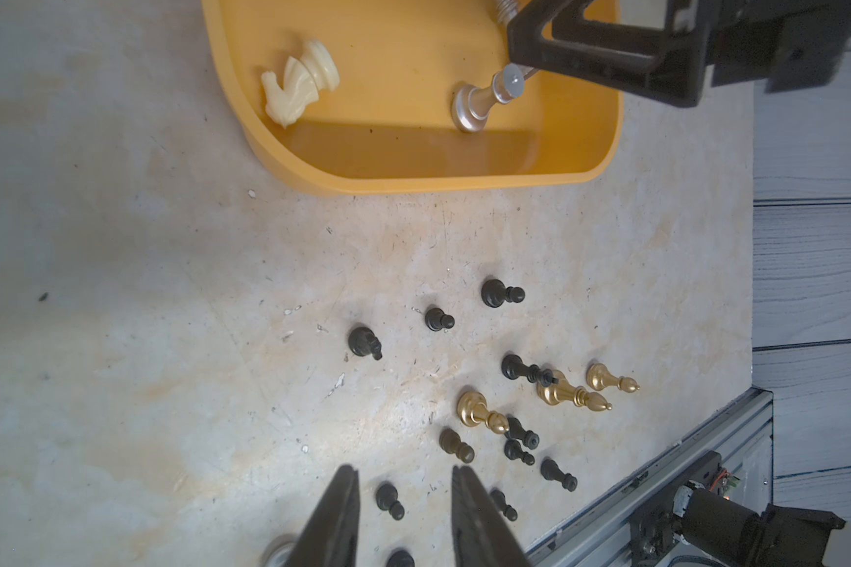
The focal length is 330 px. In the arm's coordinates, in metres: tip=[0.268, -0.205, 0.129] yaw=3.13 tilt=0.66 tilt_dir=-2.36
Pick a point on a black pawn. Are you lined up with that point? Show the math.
Black pawn: at (497, 294)
Where the gripper would land if lowered vertically: (301, 374)
Error right in the image ≈ 0.143 m
Error up in the image ≈ 0.041 m
Image right, in the arm's axes = (cos(yaw), sin(yaw)) = (cos(3.13), sin(3.13)) = (-1.000, 0.012)
Image up, in the arm's axes = (-sin(yaw), cos(yaw)) = (-0.012, -1.000)
Move = error right × image right + error up × image up = 0.143 × (-1.000, 0.012) + 0.041 × (-0.012, -1.000) = (-0.143, -0.039) m
Goal = tip + move = (0.268, -0.205) + (-0.143, -0.039) = (0.125, -0.244) m
Length of the move = √((-0.143)² + (-0.039)²) = 0.148 m
Lined up (within 0.02 m)? 0.148 ≥ 0.02, so no
